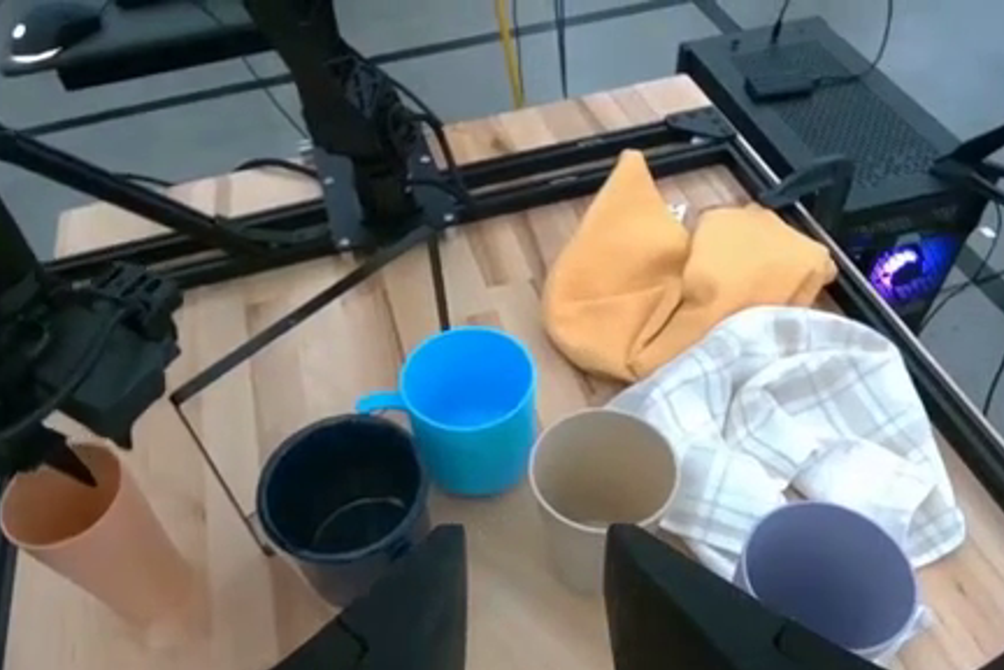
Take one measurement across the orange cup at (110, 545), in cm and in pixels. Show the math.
Physical size ≈ 6.9 cm
Edges: (79, 587), (145, 500)
Size in the image = sqrt((145 - 79)^2 + (587 - 500)^2) = 109 px
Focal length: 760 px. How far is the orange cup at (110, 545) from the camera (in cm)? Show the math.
Distance from the camera = focal length * physical size / size in the image = 760 * 6.9 / 109 = 48.1 cm
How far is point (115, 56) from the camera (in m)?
1.003
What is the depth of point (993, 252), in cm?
188.1
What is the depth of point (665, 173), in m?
0.821
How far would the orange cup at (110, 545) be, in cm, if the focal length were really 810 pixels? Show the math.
Distance from the camera = focal length * physical size / size in the image = 810 * 6.9 / 109 = 51.3 cm
